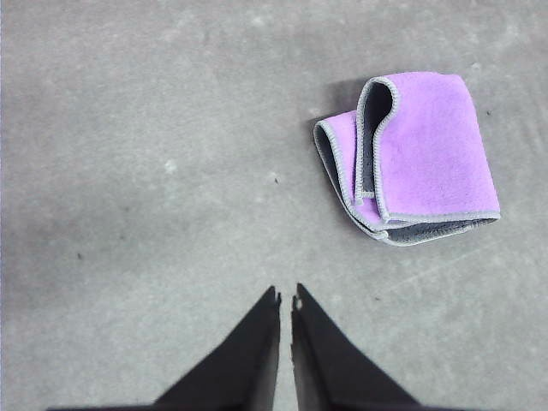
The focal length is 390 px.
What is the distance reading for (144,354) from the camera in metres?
0.262

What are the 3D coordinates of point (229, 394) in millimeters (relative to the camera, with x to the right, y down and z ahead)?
(-10, 35, 71)

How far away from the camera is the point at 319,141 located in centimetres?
31.8

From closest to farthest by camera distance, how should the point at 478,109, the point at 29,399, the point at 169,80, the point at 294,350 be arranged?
the point at 294,350 < the point at 29,399 < the point at 169,80 < the point at 478,109

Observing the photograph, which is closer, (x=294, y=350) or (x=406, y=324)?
(x=294, y=350)

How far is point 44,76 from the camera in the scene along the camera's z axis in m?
0.283

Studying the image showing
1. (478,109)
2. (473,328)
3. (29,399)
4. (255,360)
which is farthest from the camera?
(478,109)

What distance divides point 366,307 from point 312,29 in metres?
0.242

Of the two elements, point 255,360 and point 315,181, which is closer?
point 255,360

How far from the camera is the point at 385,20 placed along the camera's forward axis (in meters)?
0.365

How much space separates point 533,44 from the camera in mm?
401

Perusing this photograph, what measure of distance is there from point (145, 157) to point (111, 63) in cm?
7.8

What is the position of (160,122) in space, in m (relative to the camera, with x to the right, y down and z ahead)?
(-0.095, -0.063, 0.296)

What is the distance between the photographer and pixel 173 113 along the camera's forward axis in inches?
11.82

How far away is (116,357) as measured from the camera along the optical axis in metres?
0.258

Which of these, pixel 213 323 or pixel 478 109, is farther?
pixel 478 109

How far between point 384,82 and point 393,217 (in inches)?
4.03

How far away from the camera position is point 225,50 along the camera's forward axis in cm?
32.1

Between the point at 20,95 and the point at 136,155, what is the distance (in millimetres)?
89

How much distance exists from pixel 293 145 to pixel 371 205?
7.9 centimetres

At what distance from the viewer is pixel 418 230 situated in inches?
12.51

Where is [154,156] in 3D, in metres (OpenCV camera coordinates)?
(-0.097, -0.036, 0.290)

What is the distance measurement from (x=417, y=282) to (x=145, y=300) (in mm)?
212
